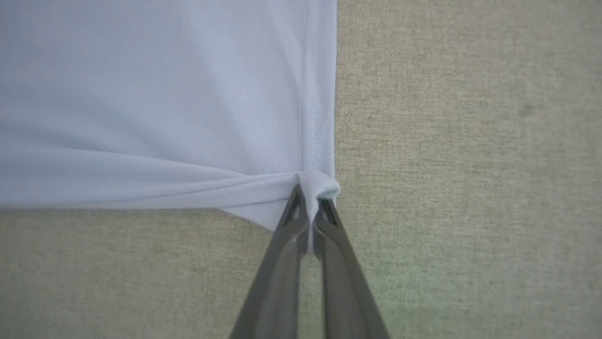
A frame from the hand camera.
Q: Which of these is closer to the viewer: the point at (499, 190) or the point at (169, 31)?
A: The point at (499, 190).
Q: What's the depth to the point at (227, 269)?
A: About 10.4 cm.
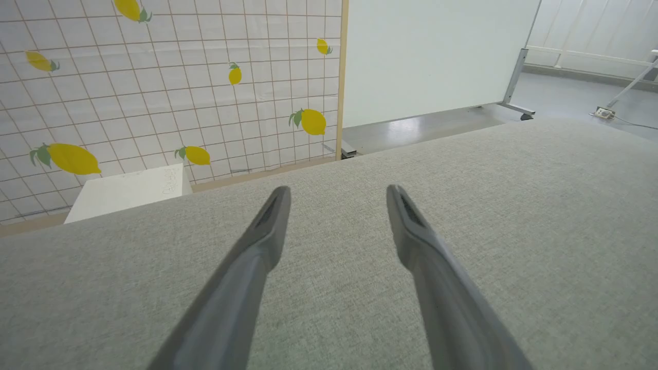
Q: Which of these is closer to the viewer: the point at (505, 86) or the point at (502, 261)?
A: The point at (502, 261).
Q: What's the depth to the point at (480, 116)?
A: About 138.3 cm.
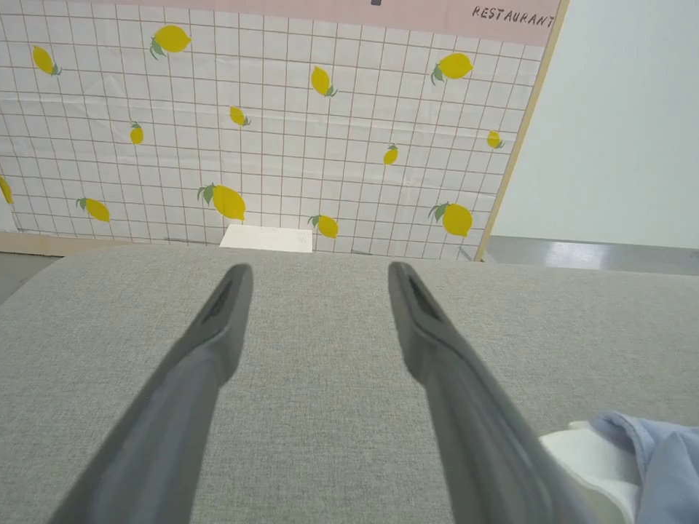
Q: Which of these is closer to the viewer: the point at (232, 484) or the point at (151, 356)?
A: The point at (232, 484).
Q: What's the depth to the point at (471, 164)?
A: About 89.2 cm.
